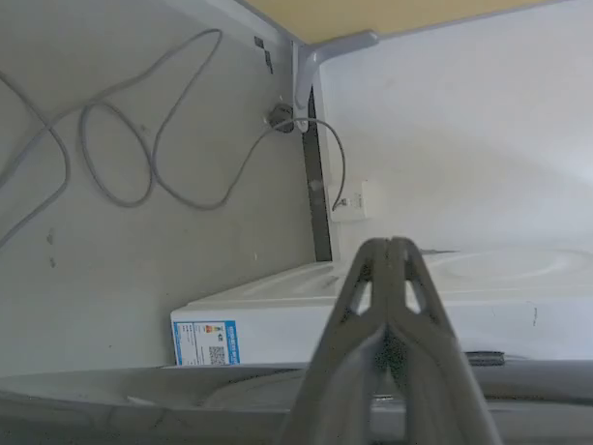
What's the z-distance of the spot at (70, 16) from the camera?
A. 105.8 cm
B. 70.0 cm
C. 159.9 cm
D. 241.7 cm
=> B.
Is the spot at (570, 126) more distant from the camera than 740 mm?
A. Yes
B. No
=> A.
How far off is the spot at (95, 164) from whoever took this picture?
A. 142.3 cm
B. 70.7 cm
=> B.
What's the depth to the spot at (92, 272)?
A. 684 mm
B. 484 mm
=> A.
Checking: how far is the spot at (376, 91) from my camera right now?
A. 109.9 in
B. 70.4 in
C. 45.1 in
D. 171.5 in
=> C.
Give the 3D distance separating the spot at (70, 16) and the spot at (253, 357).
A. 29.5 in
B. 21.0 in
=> B.
